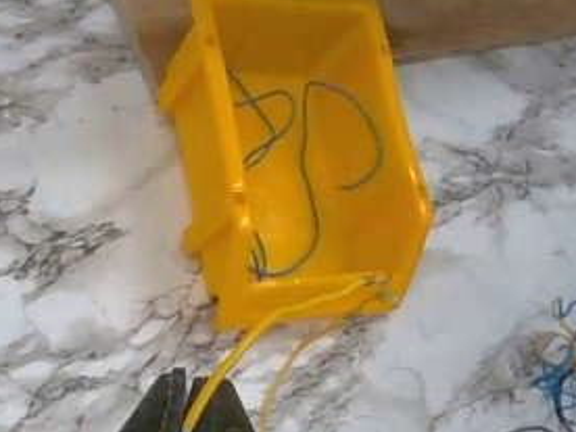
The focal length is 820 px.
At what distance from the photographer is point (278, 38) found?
0.50m

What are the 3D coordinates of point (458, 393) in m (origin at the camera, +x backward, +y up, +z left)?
(-0.517, -0.112, -0.107)

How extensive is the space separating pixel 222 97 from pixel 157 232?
0.10 metres

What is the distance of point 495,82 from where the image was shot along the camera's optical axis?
66.5 cm

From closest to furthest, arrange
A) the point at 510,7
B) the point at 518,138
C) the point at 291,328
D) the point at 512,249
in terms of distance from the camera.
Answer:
1. the point at 291,328
2. the point at 512,249
3. the point at 518,138
4. the point at 510,7

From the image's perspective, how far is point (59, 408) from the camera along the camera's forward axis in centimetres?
40.4

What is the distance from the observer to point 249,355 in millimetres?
464

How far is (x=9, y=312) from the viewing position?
415 mm

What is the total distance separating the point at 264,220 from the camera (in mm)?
502

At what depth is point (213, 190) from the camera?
0.45m

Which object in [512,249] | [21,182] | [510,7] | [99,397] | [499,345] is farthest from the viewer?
[510,7]

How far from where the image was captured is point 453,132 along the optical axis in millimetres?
619

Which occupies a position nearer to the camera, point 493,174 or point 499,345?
point 499,345

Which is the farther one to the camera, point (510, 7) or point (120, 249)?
point (510, 7)

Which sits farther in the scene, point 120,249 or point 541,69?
point 541,69

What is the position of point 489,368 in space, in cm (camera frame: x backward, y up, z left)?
(-53.7, -10.0, -13.1)

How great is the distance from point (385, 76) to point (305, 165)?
3.16 inches

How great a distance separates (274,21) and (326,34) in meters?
0.04

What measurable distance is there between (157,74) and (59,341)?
0.596 feet

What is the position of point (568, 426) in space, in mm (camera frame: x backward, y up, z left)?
(-544, -140, -186)

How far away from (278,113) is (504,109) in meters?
0.21

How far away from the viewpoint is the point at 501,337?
21.77 inches

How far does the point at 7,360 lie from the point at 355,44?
27.1 cm
